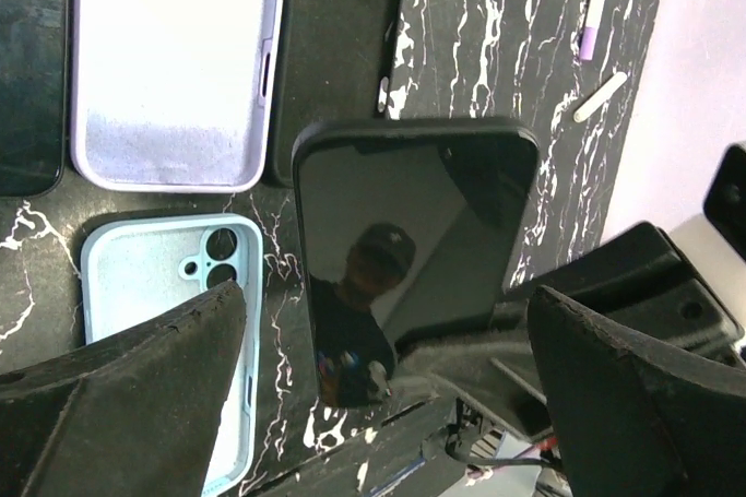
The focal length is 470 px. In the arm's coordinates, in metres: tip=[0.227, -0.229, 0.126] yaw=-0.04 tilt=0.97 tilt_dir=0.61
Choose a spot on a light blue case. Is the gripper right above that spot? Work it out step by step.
Light blue case: pixel (141, 253)
Going straight down, the gripper lands at: (350, 281)
Error right in the picture ≈ -0.031 m
Error up in the picture ≈ -0.005 m, after correcting for the viewing angle (in raw pixels, the point is above the landing spot)
Picture right, in the arm's axes = (cos(yaw), sin(yaw)) = (cos(-0.04), sin(-0.04)) = (0.999, -0.040)
Picture up, in the arm's axes = (-sin(yaw), cos(yaw)) = (0.040, 0.999)
Move = error right × picture right + error up × picture up = -0.031 × (0.999, -0.040) + (-0.005) × (0.040, 0.999) = (-0.031, -0.004) m
New position = tip + move = (0.227, -0.229) + (-0.031, -0.004) = (0.196, -0.233) m
Length of the move = √((-0.031)² + (-0.004)²) = 0.031 m
Lined up (within 0.02 m)? 0.031 ≥ 0.02, so no
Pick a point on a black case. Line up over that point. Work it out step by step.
Black case: pixel (341, 8)
Going straight down, the gripper lands at: (350, 281)
Error right in the picture ≈ 0.082 m
Error up in the picture ≈ 0.095 m
Picture right, in the arm's axes = (cos(yaw), sin(yaw)) = (cos(-0.04), sin(-0.04)) = (0.999, -0.040)
Picture up, in the arm's axes = (-sin(yaw), cos(yaw)) = (0.040, 0.999)
Move = error right × picture right + error up × picture up = 0.082 × (0.999, -0.040) + 0.095 × (0.040, 0.999) = (0.086, 0.092) m
New position = tip + move = (0.227, -0.229) + (0.086, 0.092) = (0.313, -0.137) m
Length of the move = √(0.086² + 0.092²) = 0.126 m
Already lined up (within 0.02 m)? 0.126 ≥ 0.02, so no
